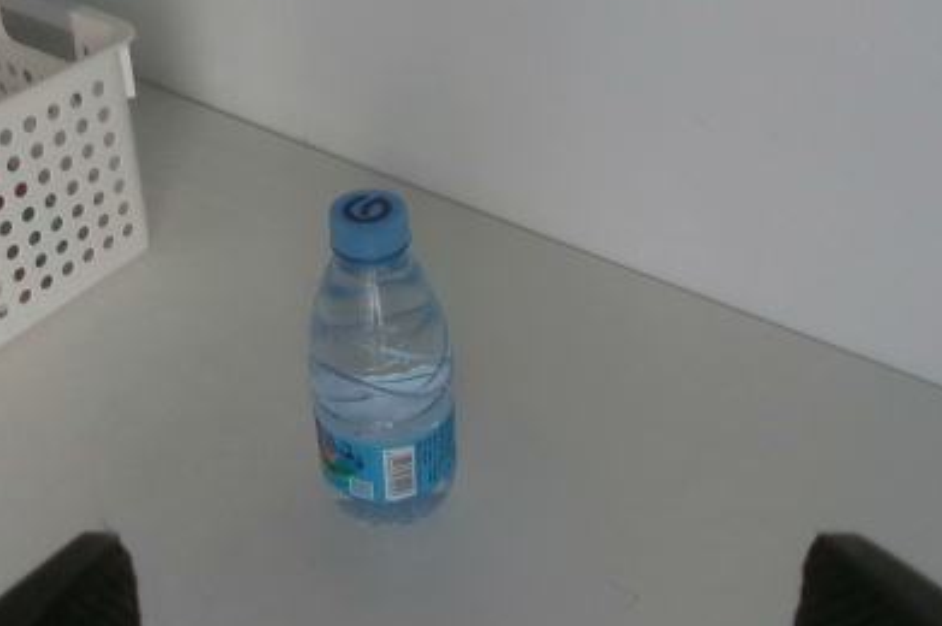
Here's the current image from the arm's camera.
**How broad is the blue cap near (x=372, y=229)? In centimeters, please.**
Approximately 3.0 cm.

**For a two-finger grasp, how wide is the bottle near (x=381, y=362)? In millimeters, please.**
I'd estimate 59 mm.

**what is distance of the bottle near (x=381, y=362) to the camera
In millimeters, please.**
The bottle near (x=381, y=362) sits about 444 mm away.

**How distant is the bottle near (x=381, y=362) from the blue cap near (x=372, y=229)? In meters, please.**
Somewhere around 0.059 m.

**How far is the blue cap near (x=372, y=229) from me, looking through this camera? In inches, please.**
The blue cap near (x=372, y=229) sits about 16.4 in away.

